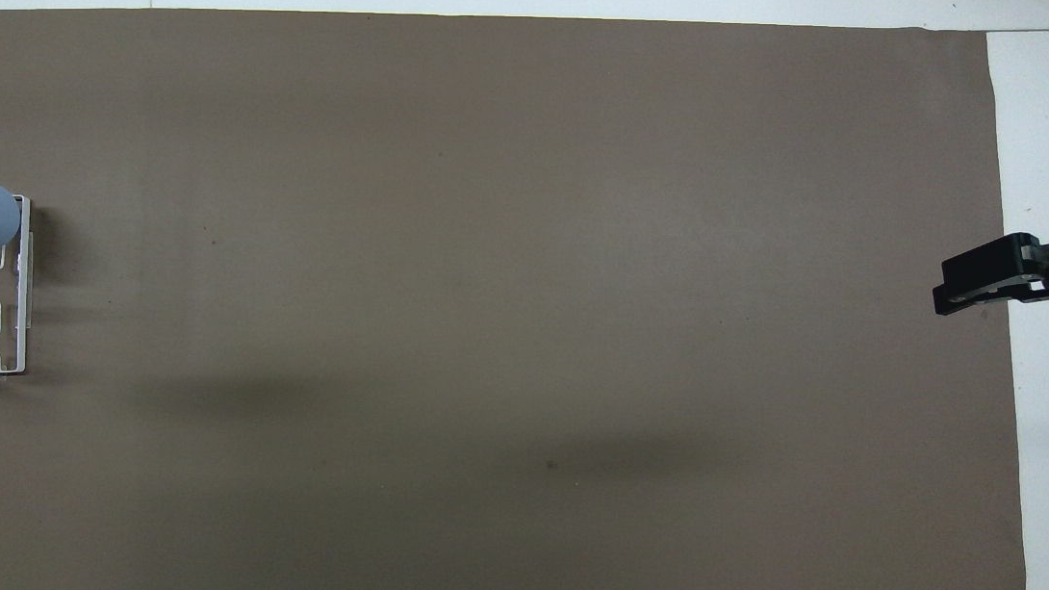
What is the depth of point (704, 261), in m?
0.855
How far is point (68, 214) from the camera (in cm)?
85.4
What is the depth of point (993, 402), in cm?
84.6
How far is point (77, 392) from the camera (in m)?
0.839
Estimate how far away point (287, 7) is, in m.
0.886
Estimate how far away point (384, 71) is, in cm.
88.4
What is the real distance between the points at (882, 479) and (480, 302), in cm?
56.4
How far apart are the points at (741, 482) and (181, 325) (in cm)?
74.8
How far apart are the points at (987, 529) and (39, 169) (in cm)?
131.3
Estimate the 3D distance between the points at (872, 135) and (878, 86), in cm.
6.7
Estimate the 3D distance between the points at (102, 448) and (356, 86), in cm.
57.3
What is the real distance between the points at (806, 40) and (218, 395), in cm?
91.4
